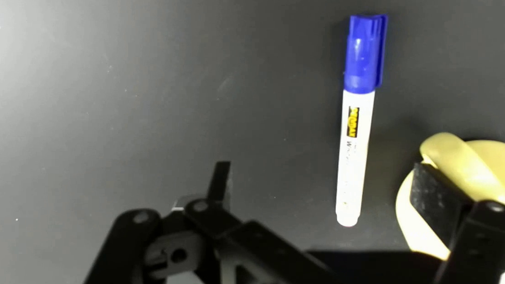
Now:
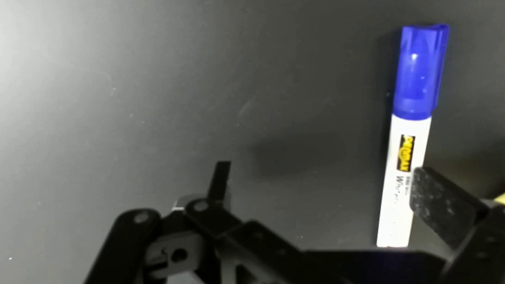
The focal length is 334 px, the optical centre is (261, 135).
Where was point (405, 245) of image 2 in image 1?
[359, 203]
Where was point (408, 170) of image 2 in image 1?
[355, 136]
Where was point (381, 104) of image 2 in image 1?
[336, 81]
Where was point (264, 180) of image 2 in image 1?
[240, 147]
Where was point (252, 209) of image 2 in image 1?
[231, 173]
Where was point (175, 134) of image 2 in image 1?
[163, 107]
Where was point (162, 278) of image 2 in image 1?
on the gripper
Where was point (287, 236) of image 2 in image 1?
[261, 196]
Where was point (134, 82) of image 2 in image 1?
[128, 61]
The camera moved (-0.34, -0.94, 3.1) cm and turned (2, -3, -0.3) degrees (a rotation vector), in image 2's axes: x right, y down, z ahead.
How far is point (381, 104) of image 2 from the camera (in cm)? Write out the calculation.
Same point in image 1: (336, 81)
Lens distortion: small
Without the rotation = (336, 81) rotated by (-2, 3, 0.3) degrees = (354, 93)
Disparity in x = 354 - 381 = -27 px
Pixels from centre = 354 - 261 = 93 px
Depth = (focal length * move right - pixels from centre * move ahead) / disparity = (334 * (-0.34) - 93 * 3.1) / (-27) = (-113.56 - 288.3) / (-27) = -401.86 / (-27) = 14.9 cm
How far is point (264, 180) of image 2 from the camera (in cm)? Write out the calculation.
Same point in image 1: (240, 147)
Lens distortion: small
Without the rotation = (240, 147) rotated by (-2, 3, 0.3) degrees = (257, 159)
Disparity in y = 159 - 180 = -21 px
Pixels from centre = 159 - 135 = 24 px
Depth = (focal length * move down - pixels from centre * move ahead) / disparity = (334 * (-0.94) - 24 * 3.1) / (-21) = (-313.96 - 74.4) / (-21) = -388.36 / (-21) = 18.5 cm
